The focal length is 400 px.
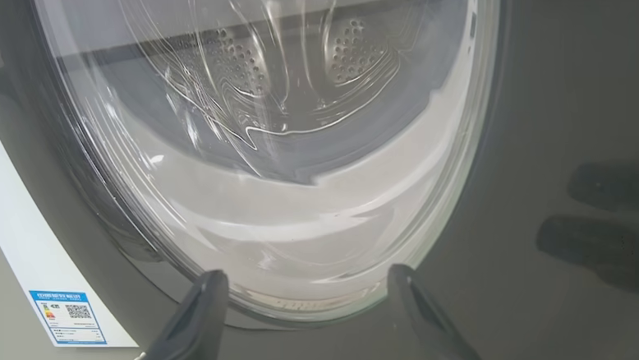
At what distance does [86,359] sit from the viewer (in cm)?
51.4

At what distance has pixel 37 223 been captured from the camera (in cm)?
39.9

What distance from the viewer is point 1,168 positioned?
36.2 cm

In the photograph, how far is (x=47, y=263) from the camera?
42.5cm

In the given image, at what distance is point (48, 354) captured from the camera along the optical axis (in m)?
0.514

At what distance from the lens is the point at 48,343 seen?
0.528 m
